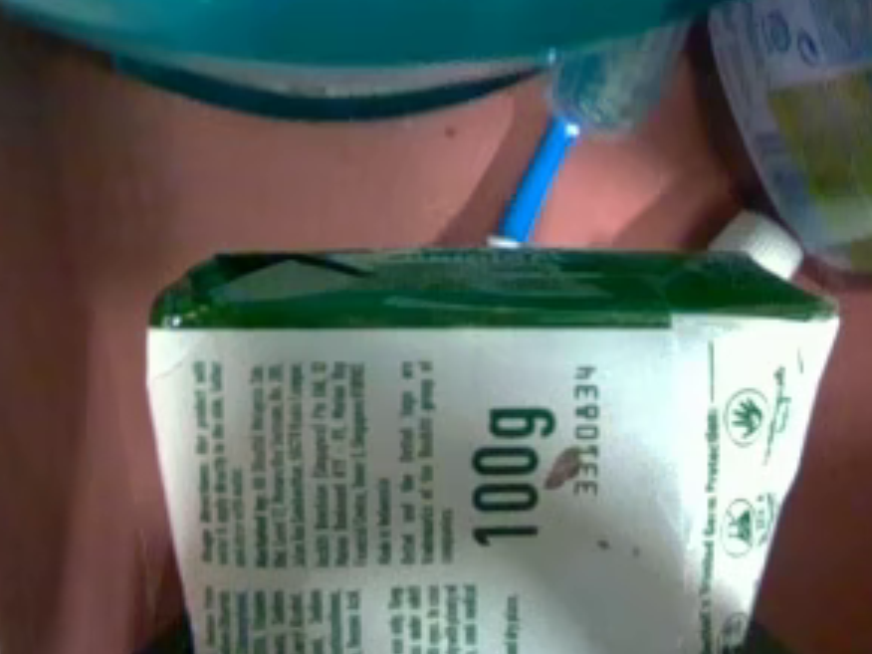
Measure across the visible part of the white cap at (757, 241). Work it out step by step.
Physical size ≈ 1.7 cm
Edge pixels: (725, 227), (802, 260)
Size in pixels = √((802 − 725)² + (260 − 227)²) = 84 px
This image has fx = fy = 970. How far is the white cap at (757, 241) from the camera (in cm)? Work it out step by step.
Distance from the camera = focal length × physical size ÷ size in pixels = 970 × 1.7 ÷ 84 = 19.6 cm
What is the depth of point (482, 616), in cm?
7.2
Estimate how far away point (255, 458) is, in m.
0.069
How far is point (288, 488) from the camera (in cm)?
6.9
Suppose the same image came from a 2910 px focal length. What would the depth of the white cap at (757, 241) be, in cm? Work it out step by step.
Distance from the camera = focal length × physical size ÷ size in pixels = 2910 × 1.7 ÷ 84 = 58.9 cm
